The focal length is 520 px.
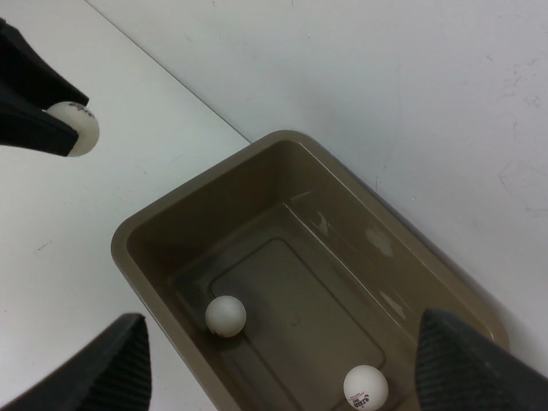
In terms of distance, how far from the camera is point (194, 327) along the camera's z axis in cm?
51.5

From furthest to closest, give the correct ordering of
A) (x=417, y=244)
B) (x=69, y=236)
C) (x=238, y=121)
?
(x=238, y=121), (x=69, y=236), (x=417, y=244)

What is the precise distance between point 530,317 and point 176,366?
0.330 meters

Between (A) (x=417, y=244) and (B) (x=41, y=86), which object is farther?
(A) (x=417, y=244)

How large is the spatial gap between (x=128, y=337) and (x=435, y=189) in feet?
1.281

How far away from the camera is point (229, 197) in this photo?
1.771 ft

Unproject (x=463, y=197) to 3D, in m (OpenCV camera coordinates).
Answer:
(0.156, -0.006, 0.430)

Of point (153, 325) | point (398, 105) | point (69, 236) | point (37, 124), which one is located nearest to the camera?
point (37, 124)

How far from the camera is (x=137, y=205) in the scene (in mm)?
598

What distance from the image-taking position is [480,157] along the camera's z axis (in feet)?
1.277

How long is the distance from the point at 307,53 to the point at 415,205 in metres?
0.170

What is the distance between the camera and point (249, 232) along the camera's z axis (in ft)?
1.905

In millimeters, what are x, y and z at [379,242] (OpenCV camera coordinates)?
(102, 36, 504)

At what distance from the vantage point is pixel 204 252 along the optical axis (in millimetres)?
564

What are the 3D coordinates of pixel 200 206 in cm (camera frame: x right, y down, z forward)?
(-7.4, 0.1, 51.9)

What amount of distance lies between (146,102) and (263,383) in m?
0.391

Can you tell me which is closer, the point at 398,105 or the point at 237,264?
the point at 398,105

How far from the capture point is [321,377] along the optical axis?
0.502m

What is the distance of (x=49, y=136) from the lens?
0.342 m

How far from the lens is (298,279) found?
553 mm

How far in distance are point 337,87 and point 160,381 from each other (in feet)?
1.057

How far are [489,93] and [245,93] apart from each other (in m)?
0.307

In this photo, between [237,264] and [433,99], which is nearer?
[433,99]
